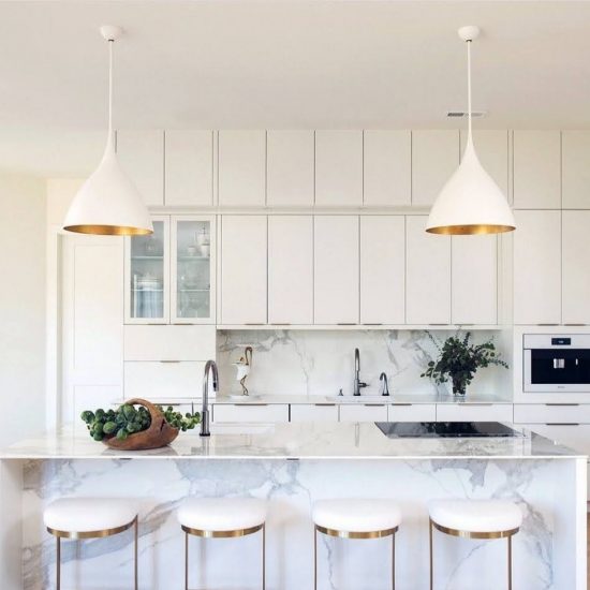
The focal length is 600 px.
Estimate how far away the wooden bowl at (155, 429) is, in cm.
257.2
